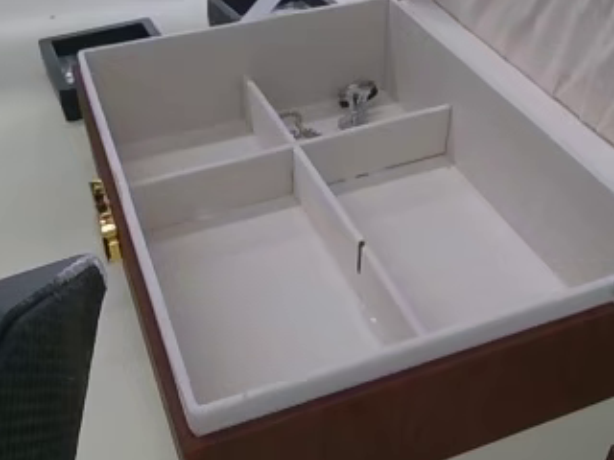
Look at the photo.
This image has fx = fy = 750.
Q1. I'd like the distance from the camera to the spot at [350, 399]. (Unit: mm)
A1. Approximately 207 millimetres

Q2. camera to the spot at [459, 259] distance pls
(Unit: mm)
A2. Approximately 313 millimetres

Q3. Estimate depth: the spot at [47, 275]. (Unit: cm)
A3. Approximately 8.9 centimetres

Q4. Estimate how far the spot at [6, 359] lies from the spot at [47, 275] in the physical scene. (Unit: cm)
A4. Approximately 2.0 centimetres

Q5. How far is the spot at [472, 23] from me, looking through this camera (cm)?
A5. Approximately 36.8 centimetres

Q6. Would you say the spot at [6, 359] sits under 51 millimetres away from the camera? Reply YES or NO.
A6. NO

